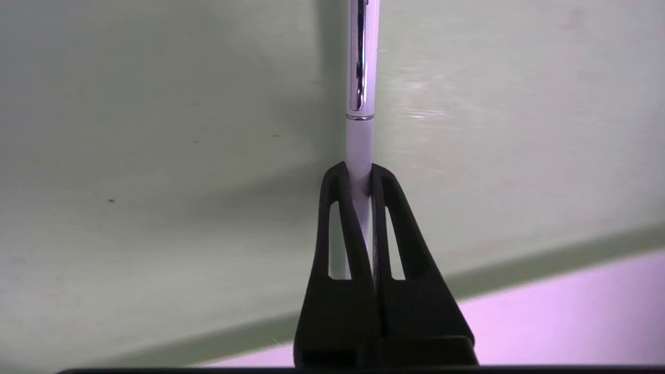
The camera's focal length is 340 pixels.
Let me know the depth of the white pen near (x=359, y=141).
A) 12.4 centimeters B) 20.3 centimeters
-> A
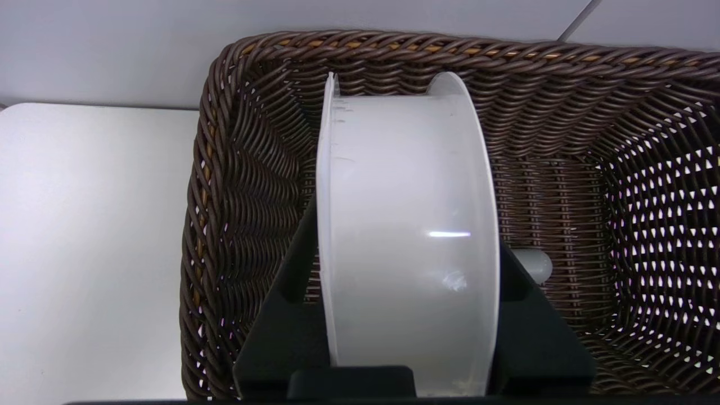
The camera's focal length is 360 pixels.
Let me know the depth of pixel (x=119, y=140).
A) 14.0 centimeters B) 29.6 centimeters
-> B
